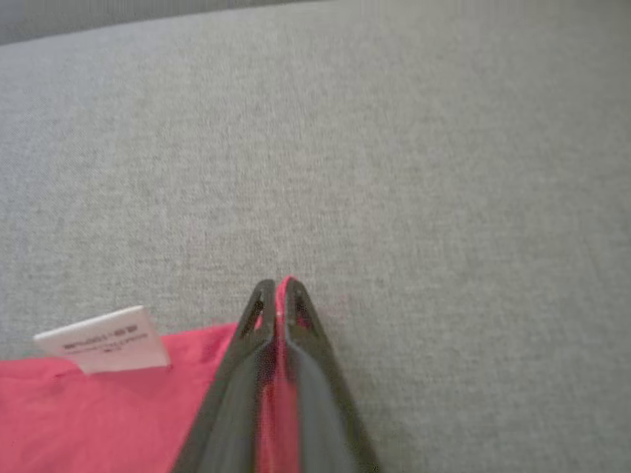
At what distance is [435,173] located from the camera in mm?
142

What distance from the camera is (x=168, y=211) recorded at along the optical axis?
126mm

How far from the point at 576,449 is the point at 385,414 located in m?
0.06

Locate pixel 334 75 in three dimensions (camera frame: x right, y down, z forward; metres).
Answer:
(0.009, -0.079, 0.167)

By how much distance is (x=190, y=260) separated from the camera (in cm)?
11.8

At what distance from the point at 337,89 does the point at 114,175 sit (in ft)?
0.36

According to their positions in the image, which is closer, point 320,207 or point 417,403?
point 417,403

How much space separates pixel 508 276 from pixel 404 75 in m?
0.11

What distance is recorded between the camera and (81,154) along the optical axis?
13.8 centimetres

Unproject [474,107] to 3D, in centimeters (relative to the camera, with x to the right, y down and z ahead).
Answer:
(7.2, -5.9, 16.2)

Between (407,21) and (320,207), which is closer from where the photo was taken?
(320,207)

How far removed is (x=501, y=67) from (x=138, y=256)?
0.636ft

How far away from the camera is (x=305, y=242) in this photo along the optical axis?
124 millimetres

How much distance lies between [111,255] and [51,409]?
5.7cm

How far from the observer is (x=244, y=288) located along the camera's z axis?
0.12 m

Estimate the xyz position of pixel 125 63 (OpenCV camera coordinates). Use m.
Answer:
(-0.103, -0.094, 0.170)

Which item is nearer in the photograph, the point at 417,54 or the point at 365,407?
the point at 365,407

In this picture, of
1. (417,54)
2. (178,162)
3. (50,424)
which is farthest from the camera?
(417,54)

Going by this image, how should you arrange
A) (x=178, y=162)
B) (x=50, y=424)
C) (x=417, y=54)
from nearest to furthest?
1. (x=50, y=424)
2. (x=178, y=162)
3. (x=417, y=54)

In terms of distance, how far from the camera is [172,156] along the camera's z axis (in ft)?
0.46

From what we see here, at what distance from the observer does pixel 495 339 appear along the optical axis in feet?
0.38

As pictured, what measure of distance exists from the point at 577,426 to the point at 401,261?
76 mm

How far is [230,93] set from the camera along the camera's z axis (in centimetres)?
15.9
